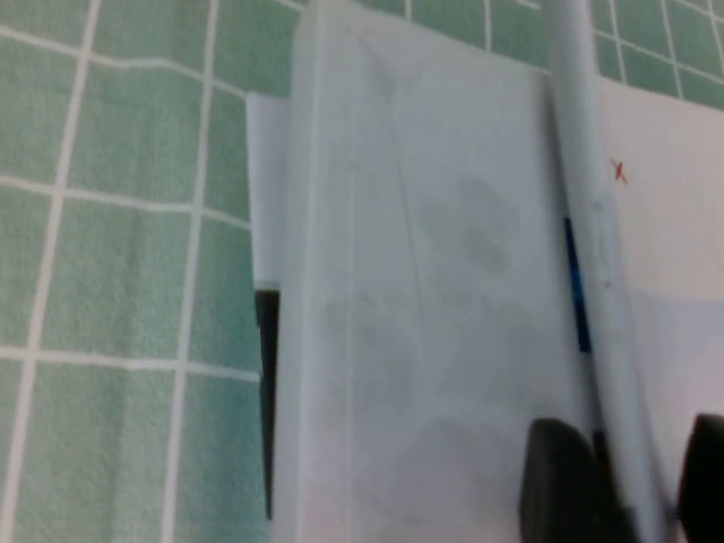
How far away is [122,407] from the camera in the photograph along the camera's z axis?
0.197m

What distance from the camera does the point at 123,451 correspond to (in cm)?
19.3

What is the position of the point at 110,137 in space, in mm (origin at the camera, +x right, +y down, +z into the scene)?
(-79, -46, 224)

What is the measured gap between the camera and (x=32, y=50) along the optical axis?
0.225m

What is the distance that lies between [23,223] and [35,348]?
0.039 meters

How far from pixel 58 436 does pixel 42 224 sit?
0.063 m

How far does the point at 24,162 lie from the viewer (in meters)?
0.210

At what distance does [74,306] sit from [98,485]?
0.052m

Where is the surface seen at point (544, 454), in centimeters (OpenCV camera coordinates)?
(2.7, 2.5, 9.8)

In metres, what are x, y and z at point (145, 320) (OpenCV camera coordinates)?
(-0.063, 0.012, 0.207)

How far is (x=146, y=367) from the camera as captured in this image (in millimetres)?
203

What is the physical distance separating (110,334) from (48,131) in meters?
0.069

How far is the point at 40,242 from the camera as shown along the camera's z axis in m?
0.203

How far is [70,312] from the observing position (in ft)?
0.655

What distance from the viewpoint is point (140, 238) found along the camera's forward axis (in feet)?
0.706

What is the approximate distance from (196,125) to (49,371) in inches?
3.75

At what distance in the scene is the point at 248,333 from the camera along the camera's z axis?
0.715ft
